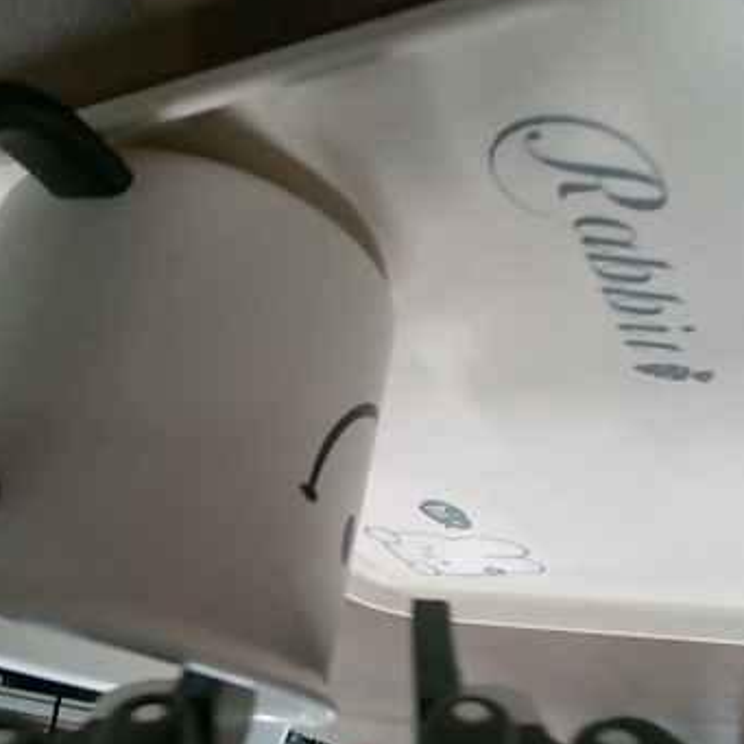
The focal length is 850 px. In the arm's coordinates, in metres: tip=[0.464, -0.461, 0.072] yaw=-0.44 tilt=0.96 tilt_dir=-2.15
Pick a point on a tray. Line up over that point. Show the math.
Tray: at (625, 169)
Where the gripper would land: (397, 338)
Offset right in the picture ~ 0.039 m
Offset up in the picture ~ 0.068 m
Picture right, in the arm's axes = (cos(yaw), sin(yaw)) = (cos(-0.44), sin(-0.44)) = (0.905, -0.426)
Picture up, in the arm's axes = (-sin(yaw), cos(yaw)) = (0.426, 0.905)
Move = offset right * picture right + offset up * picture up = 0.039 * (0.905, -0.426) + 0.068 * (0.426, 0.905) = (0.064, 0.045) m
New position = tip + move = (0.464, -0.461) + (0.064, 0.045) = (0.528, -0.416) m
Length of the move = sqrt(0.064**2 + 0.045**2) = 0.078 m
Lined up before the move (within 0.02 m)? 0.078 >= 0.02, so no
